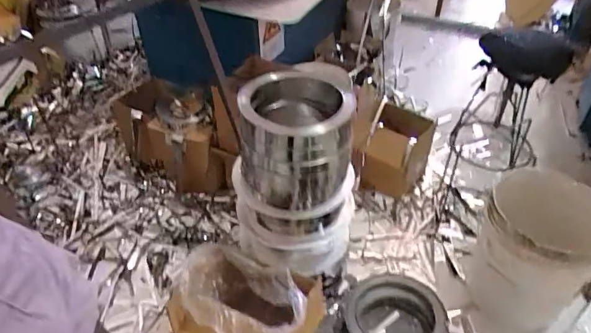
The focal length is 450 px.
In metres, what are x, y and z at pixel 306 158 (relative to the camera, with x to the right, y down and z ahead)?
(0.024, -0.018, 0.953)

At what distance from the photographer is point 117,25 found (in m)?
2.351

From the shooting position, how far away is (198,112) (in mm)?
1632

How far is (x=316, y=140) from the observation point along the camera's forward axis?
0.913 meters

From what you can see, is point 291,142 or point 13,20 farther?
point 13,20

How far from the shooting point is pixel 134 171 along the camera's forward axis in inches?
74.37

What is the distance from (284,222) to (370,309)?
0.417 metres

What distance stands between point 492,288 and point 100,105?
1900mm

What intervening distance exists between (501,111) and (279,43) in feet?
3.556

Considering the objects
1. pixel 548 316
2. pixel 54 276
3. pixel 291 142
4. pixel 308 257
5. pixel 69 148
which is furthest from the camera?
pixel 69 148

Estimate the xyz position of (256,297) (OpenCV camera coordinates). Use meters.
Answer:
(-0.094, 0.319, 1.096)

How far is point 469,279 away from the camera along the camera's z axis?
4.999 ft

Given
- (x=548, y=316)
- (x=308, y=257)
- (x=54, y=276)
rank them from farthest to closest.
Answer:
1. (x=548, y=316)
2. (x=308, y=257)
3. (x=54, y=276)

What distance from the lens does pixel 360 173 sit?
6.080 feet

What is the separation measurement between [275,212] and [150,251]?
779 mm

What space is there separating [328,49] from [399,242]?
0.992 meters

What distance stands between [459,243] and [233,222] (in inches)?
33.52

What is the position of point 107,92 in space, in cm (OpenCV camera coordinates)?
(-91.8, -35.9, 219.8)

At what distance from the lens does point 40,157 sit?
1.983 metres

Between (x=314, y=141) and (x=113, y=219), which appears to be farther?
(x=113, y=219)

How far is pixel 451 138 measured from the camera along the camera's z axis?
2.250 meters

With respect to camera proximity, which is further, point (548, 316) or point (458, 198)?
point (458, 198)

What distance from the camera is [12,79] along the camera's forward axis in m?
1.508
